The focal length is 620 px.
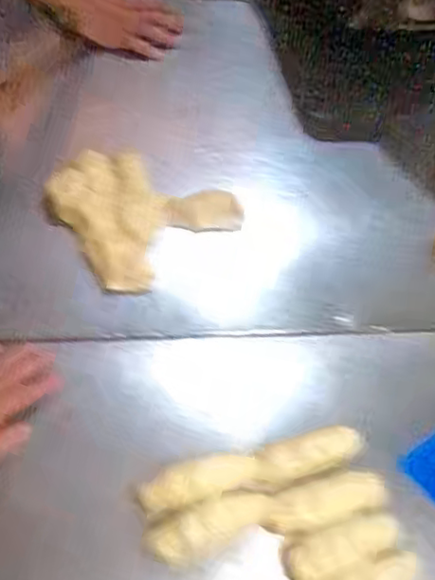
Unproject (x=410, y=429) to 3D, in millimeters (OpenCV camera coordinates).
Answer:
(190, 138, 636)

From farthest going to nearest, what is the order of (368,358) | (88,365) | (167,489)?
(368,358)
(88,365)
(167,489)

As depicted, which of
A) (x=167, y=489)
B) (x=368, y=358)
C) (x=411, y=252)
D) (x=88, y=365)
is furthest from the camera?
(x=411, y=252)

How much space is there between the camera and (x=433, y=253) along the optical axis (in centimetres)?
78.6

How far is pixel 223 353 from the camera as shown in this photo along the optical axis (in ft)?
2.17

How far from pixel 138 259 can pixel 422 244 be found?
0.36 metres

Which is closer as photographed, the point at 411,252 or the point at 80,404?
the point at 80,404

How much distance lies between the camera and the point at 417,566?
55.5 centimetres

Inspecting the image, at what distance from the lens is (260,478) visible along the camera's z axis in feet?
1.86

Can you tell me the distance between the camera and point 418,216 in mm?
806

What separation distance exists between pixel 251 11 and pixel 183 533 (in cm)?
82.0

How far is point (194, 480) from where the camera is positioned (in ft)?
1.80

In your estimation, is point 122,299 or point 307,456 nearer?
point 307,456

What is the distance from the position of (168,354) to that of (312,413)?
15.7 centimetres

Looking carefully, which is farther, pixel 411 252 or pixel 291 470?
pixel 411 252

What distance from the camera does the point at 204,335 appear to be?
66.7 centimetres

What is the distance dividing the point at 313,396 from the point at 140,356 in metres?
0.18

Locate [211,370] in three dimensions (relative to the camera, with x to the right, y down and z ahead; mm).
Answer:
(-7, 83, 647)

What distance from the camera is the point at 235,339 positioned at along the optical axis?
26.37 inches

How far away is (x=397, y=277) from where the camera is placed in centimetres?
81.1

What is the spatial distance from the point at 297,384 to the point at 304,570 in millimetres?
182

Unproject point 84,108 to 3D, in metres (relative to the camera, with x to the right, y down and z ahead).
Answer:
(-0.242, -0.330, 1.107)

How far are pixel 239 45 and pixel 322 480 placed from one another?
748mm
